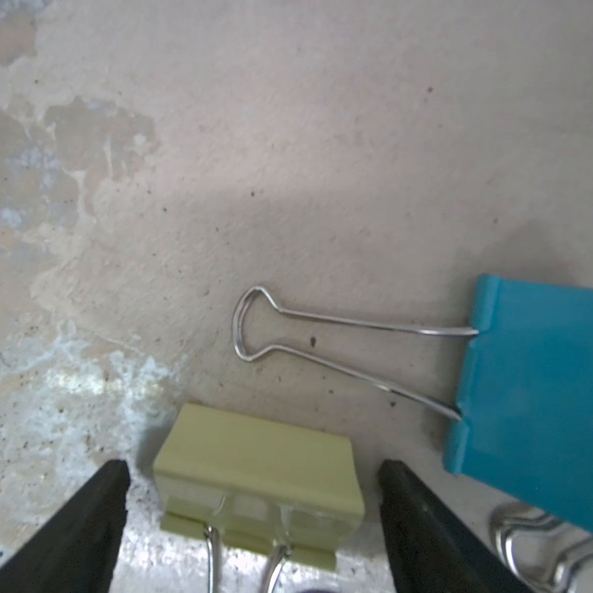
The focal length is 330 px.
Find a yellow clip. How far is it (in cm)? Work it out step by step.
Pixel: (261, 446)
Edge pixels: (157, 488), (353, 532)
Size in pixels = √((353 - 157)² + (532 - 488)²) = 201 px
Physical size ≈ 5.0 cm
Depth = focal length · physical size / size in pixels = 330 · 5.0 / 201 = 8.2 cm
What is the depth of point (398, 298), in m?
0.099
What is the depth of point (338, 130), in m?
0.101
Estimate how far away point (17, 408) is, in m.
0.108
